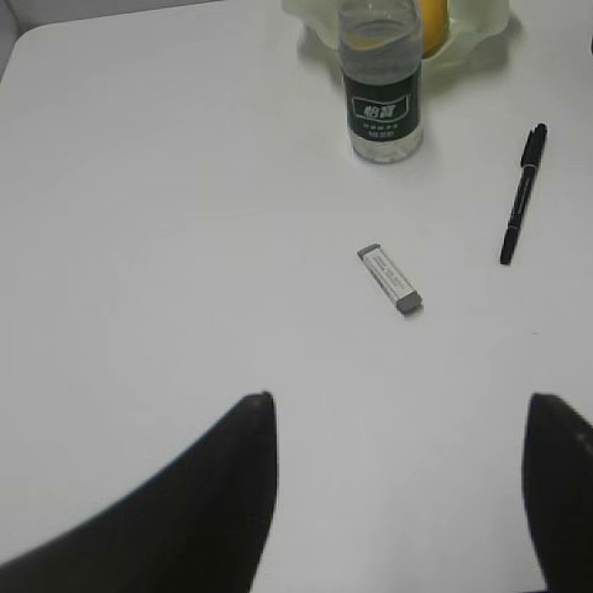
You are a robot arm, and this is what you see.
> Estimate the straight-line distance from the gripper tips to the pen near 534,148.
Estimated at 392 mm.
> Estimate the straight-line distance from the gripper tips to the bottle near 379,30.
Estimated at 344 mm.
